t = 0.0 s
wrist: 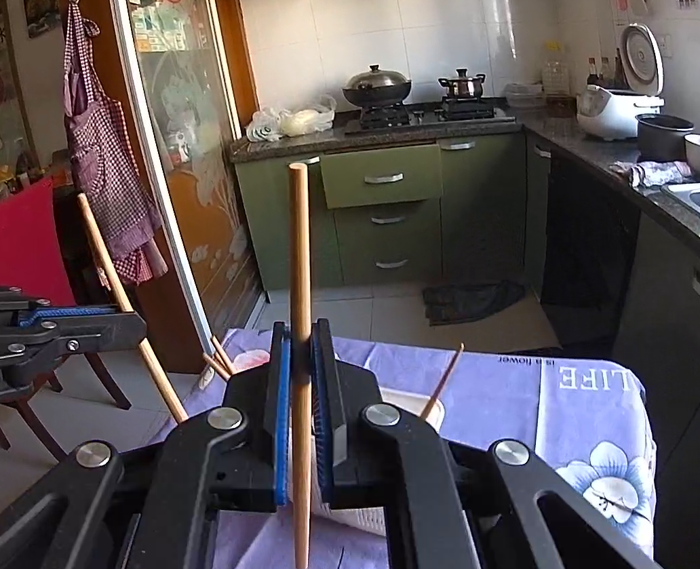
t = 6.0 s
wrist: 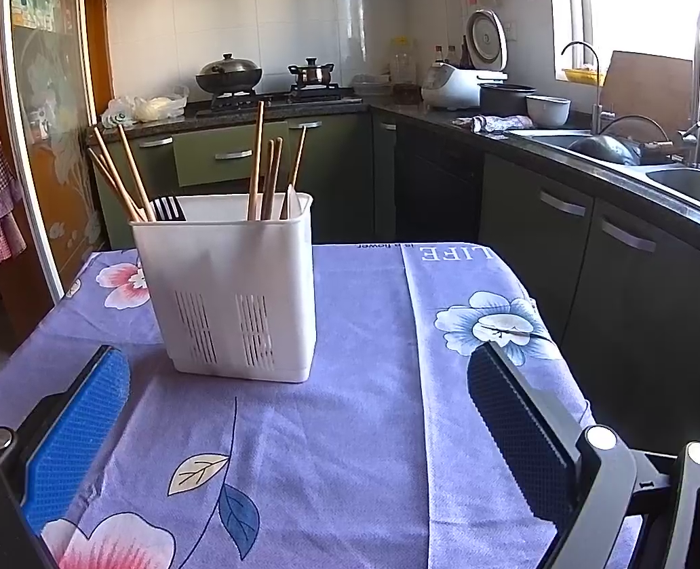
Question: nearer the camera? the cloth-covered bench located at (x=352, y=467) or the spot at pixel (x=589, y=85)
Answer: the cloth-covered bench located at (x=352, y=467)

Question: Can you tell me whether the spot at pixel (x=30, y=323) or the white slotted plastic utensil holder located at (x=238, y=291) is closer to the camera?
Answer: the white slotted plastic utensil holder located at (x=238, y=291)

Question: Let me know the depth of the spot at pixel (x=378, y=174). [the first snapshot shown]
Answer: 1.61m

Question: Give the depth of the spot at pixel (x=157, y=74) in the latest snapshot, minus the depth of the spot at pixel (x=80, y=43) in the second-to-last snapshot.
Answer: 0.91m

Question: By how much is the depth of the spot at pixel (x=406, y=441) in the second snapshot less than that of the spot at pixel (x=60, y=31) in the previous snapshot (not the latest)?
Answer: 1.53m

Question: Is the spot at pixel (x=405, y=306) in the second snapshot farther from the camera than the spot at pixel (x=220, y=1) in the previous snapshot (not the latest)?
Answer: nope

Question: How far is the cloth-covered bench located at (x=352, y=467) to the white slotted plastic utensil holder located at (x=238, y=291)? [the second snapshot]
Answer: 0.16m

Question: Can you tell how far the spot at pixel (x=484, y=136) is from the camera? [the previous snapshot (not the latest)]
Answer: 1.59m

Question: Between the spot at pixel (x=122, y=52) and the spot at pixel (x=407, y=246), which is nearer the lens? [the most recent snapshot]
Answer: the spot at pixel (x=407, y=246)

